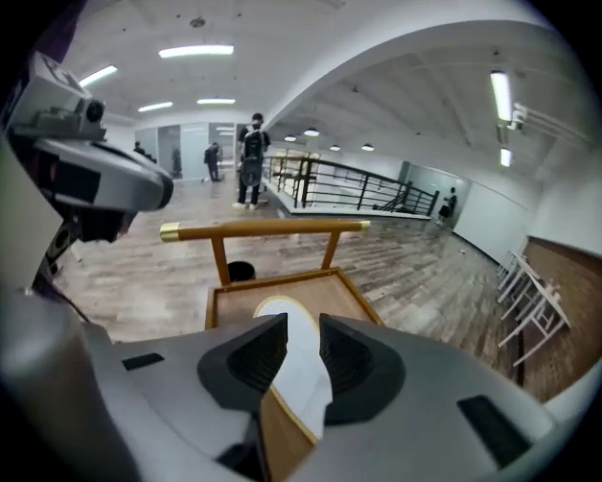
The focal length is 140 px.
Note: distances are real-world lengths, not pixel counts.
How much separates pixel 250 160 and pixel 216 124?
447.0 cm

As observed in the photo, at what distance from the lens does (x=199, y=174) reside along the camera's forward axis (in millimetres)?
4874

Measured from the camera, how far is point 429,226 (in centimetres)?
399.2

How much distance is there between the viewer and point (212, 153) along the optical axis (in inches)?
155.68

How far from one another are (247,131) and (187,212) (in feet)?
5.764

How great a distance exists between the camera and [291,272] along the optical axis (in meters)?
1.328

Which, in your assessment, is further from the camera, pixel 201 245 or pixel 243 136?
pixel 243 136

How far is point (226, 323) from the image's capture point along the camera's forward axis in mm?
197

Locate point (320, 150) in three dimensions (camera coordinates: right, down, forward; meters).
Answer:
(0.994, -4.621, 6.728)

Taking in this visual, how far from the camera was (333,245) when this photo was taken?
318 millimetres

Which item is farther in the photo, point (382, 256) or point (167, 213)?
point (167, 213)

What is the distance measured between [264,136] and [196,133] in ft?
14.583

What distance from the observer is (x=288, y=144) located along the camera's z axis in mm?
6298

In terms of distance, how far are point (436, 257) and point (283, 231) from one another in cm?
304.4

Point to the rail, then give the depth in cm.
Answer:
(265, 228), 23.2 cm

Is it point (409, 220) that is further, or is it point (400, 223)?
point (409, 220)

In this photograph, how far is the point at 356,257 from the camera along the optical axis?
167.0 centimetres

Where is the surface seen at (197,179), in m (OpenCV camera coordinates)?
(-4.170, -2.539, 4.959)

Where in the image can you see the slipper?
(279, 309)
